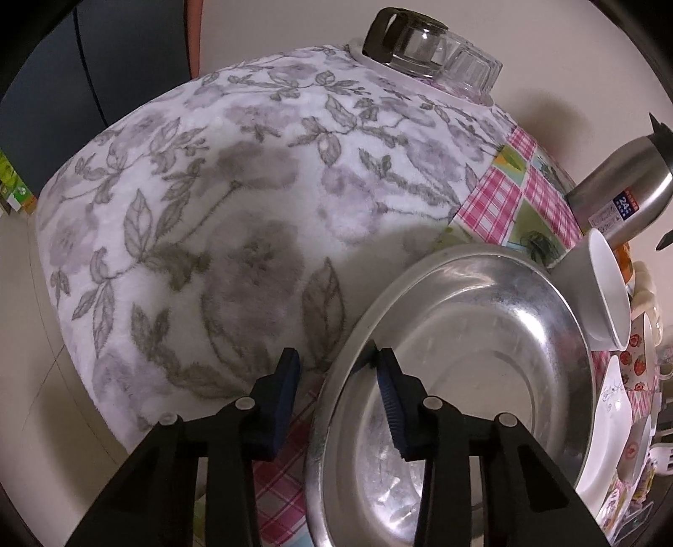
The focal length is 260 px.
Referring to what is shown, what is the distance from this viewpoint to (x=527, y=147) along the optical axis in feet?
0.94

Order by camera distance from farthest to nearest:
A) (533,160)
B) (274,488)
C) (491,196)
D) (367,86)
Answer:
(533,160)
(367,86)
(491,196)
(274,488)

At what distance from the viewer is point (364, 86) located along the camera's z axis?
0.24 meters

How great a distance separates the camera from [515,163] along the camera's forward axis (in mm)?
240

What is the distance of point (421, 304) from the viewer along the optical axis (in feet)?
0.44

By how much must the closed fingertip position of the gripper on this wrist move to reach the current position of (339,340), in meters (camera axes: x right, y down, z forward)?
(0.002, -0.008, 0.001)

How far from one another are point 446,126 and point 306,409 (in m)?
0.31

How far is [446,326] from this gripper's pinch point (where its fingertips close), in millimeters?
68

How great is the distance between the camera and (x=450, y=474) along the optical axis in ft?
0.15

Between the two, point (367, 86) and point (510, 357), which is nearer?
point (510, 357)

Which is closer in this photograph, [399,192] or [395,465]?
[395,465]

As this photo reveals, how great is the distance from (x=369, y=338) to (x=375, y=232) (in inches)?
2.92

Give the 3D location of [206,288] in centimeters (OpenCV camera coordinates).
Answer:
(-6.9, 0.0, 12.6)

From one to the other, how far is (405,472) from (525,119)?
1.961 ft

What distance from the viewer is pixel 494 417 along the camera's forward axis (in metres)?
0.13

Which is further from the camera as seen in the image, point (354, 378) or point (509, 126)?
point (509, 126)

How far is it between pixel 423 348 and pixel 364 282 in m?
0.05

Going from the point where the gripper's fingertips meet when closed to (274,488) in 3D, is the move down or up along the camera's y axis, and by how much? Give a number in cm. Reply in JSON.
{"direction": "down", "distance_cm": 6.4}

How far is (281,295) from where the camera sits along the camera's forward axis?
0.13 meters

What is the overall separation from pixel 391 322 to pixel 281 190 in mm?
108

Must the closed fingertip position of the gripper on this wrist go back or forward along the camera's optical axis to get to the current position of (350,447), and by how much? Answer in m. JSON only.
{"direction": "back", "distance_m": 0.024}

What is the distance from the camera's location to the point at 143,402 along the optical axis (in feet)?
0.32

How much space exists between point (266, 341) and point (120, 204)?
150 millimetres

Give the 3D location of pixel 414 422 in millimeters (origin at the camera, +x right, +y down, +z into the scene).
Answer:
(25, 42, 72)

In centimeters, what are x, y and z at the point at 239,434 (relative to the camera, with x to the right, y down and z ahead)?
(-2.7, 4.0, 6.0)

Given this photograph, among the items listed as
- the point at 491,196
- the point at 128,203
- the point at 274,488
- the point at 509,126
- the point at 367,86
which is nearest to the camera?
the point at 274,488

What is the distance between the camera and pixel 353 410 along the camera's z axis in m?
0.11
